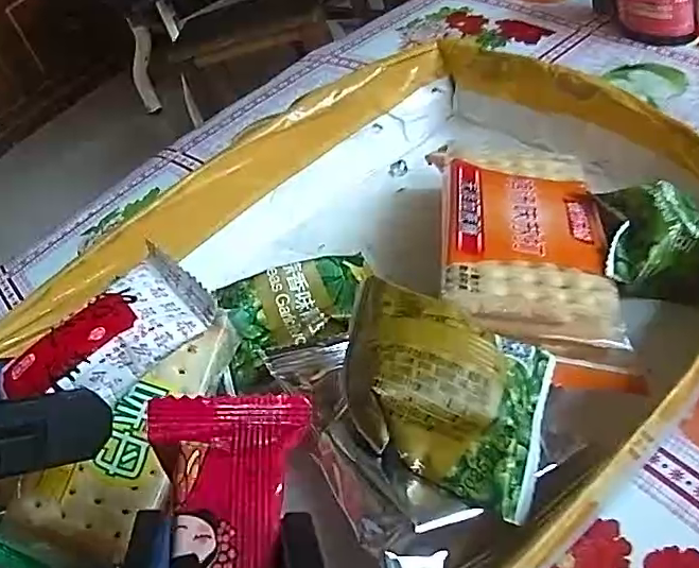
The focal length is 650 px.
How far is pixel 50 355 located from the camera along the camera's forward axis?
15.5 centimetres

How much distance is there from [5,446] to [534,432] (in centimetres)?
12.6

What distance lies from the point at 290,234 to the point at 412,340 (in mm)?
141

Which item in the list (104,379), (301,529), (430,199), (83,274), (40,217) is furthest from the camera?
(40,217)

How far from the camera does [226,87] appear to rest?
1.549 metres

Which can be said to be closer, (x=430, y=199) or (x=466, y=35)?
(x=430, y=199)

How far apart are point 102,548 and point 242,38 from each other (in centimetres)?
138.3

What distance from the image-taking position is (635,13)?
0.342 metres

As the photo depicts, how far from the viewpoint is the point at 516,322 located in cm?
17.9

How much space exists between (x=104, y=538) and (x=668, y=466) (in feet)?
0.550

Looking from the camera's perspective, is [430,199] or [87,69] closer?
[430,199]

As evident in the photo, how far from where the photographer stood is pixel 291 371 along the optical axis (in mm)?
194

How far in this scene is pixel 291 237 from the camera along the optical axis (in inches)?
11.19

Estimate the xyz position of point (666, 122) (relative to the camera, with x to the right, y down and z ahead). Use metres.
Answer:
(0.127, -0.065, 0.231)

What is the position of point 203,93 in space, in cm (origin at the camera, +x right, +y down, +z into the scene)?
(-34.0, -46.8, 152.1)

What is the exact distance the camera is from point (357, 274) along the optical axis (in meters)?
0.241

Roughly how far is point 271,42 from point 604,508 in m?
1.380

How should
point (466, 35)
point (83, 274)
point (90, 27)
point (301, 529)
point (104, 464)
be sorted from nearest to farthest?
1. point (301, 529)
2. point (104, 464)
3. point (83, 274)
4. point (466, 35)
5. point (90, 27)

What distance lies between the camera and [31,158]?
7.911 ft

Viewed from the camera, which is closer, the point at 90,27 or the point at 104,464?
the point at 104,464

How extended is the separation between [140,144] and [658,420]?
2203 mm

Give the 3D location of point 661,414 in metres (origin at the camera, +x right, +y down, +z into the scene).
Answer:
(0.077, 0.029, 0.145)

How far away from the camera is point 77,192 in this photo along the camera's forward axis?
6.708ft
